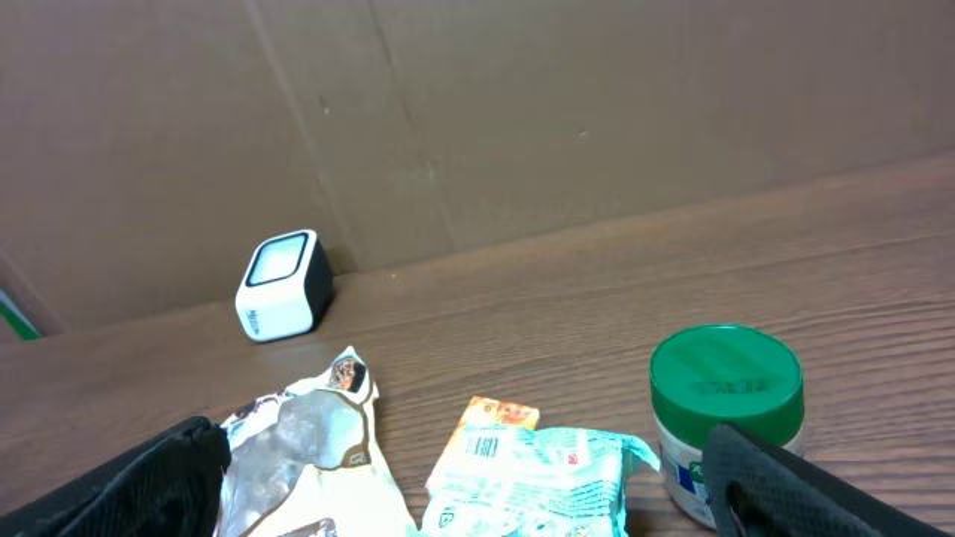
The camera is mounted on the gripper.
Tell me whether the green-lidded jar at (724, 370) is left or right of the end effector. Right
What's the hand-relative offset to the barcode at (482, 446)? 0.5 cm right; 14.0 cm down; 13.9 cm forward
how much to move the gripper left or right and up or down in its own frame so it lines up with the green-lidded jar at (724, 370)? 11.9 cm right; 6.9 cm down
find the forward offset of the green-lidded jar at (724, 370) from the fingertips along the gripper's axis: 11.7 cm
